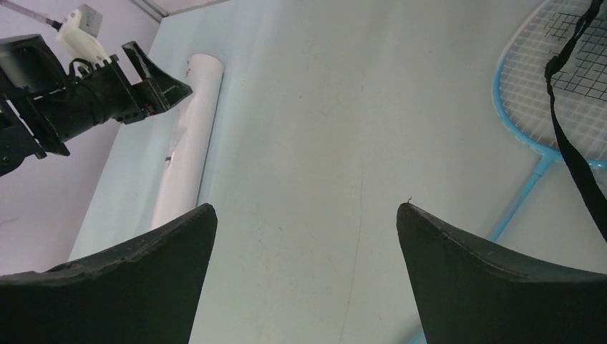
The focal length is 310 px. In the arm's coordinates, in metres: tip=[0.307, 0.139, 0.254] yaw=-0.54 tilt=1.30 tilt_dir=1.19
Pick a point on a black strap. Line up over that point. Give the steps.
Black strap: at (574, 159)
Going straight down, the gripper lands at: (413, 256)
Error right in the picture: about 0.162 m
Error up in the picture: about 0.080 m
Picture right, in the arm's axes = (cos(yaw), sin(yaw)) = (cos(-0.54), sin(-0.54)) = (0.858, -0.514)
Picture up, in the arm's axes = (-sin(yaw), cos(yaw)) = (0.514, 0.858)
Move = error right * picture right + error up * picture up = 0.162 * (0.858, -0.514) + 0.080 * (0.514, 0.858) = (0.180, -0.015) m
New position = tip + move = (0.307, 0.139) + (0.180, -0.015) = (0.487, 0.124) m
Length of the move = sqrt(0.180^2 + (-0.015)^2) = 0.181 m
Lined up to begin with (within 0.02 m)? 0.181 >= 0.02, so no
